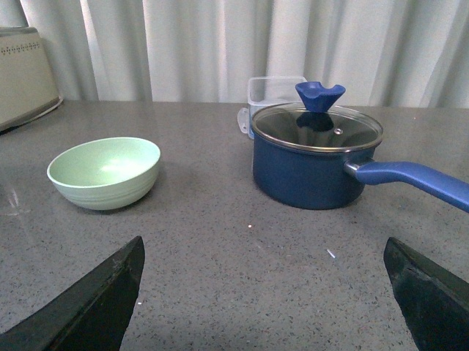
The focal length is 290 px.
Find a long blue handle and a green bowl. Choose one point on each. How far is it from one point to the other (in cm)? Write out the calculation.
Long blue handle: at (442, 186), depth ≈ 24.9 cm
Green bowl: at (103, 173), depth ≈ 42.2 cm
Offset in the image plane ≈ 37.0 cm
Depth offset = 42.2 − 24.9 = 17.3 cm
Straight-line distance = √(offset in the image plane² + depth offset²) = √(37.0² + 17.3²) = 40.8 cm
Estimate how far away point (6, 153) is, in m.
0.518
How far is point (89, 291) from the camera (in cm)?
7.2
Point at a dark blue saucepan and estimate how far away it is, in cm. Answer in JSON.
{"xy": [313, 164], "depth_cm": 33.2}
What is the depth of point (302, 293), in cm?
26.4
